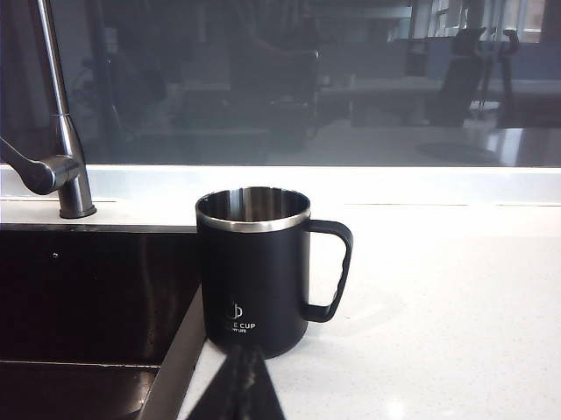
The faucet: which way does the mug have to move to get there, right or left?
Left.

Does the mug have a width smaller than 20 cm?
Yes.

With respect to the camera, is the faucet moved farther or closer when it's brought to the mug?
Closer.

